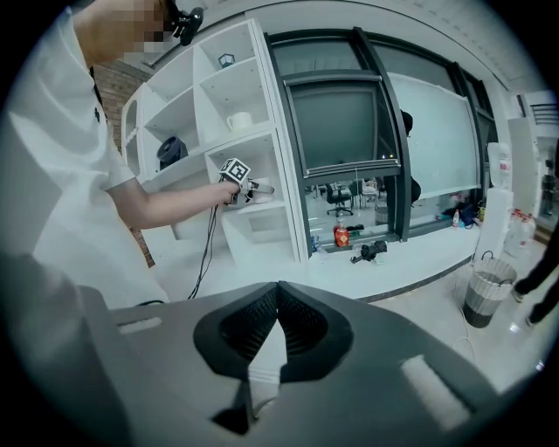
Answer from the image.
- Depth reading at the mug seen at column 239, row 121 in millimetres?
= 424
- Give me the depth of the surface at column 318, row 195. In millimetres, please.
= 1205
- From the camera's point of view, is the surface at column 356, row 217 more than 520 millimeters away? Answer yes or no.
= Yes.
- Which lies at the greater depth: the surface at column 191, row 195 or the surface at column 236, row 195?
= surface at column 236, row 195
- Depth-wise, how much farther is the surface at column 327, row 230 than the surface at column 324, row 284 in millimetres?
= 494
